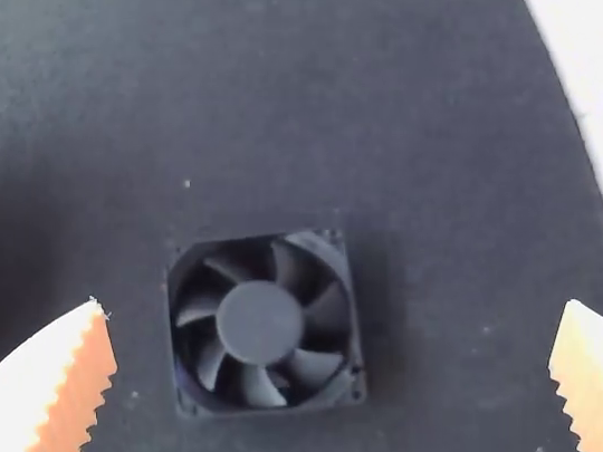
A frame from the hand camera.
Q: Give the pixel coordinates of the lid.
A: not in view
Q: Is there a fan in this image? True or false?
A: true
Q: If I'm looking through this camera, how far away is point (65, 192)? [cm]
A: 35.8 cm
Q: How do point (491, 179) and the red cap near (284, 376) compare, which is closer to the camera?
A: can't see any red cap
